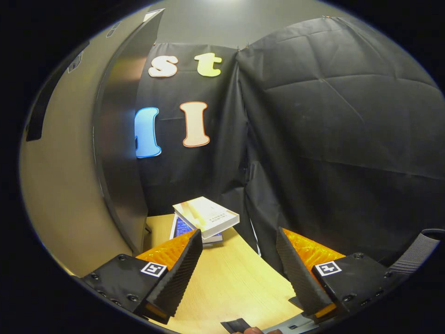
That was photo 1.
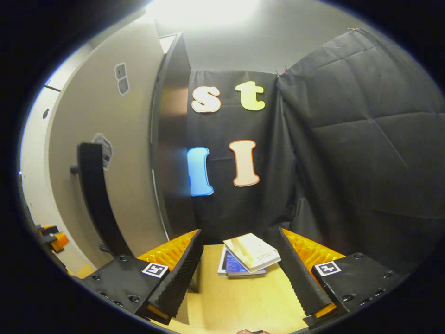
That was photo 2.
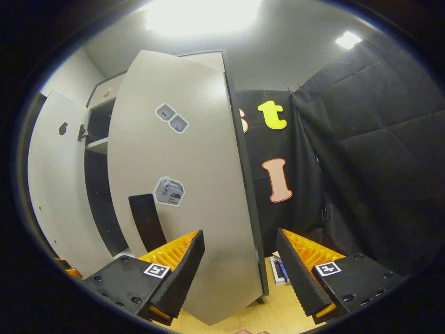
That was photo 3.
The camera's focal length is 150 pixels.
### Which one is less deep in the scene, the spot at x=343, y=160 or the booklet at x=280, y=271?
The booklet at x=280, y=271

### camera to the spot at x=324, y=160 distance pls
809 millimetres

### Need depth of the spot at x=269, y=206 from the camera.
840 millimetres

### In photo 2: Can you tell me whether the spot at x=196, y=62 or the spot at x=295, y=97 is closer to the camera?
The spot at x=295, y=97

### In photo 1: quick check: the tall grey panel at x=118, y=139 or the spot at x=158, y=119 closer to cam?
The tall grey panel at x=118, y=139

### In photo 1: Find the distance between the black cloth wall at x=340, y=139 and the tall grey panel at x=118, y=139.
708 millimetres

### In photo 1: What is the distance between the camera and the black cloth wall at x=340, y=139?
387 millimetres

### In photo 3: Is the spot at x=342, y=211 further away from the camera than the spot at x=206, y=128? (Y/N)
Y

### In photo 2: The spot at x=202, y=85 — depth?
871 millimetres

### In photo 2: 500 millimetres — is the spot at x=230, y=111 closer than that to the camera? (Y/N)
N

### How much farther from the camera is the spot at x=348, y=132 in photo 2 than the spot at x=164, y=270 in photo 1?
353 millimetres

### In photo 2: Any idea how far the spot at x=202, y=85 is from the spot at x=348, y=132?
921 millimetres

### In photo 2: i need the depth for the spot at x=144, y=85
243 millimetres

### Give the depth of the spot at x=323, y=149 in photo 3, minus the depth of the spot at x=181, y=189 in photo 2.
332 millimetres

